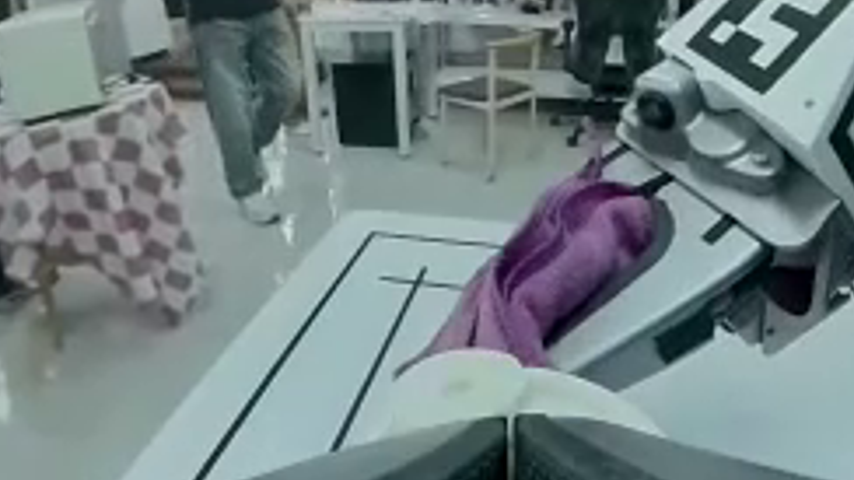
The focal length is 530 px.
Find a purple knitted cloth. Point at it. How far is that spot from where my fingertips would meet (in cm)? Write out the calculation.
Where the fingertips would meet: at (545, 413), depth: about 11.0 cm
Purple knitted cloth: at (586, 229), depth: about 20.2 cm
Ahead = object depth - fingertip depth = 20.2 - 11.0 = 9.2 cm
Right of the fingertips: about 2.2 cm
Down from the fingertips: about -3.0 cm
Total distance = sqrt(ahead^2 + right^2 + down^2) = sqrt(9.2^2 + 2.2^2 + (-3.0)^2) = 9.9 cm
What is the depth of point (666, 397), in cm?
39.3
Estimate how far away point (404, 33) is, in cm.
282.6
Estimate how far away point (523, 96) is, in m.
2.800
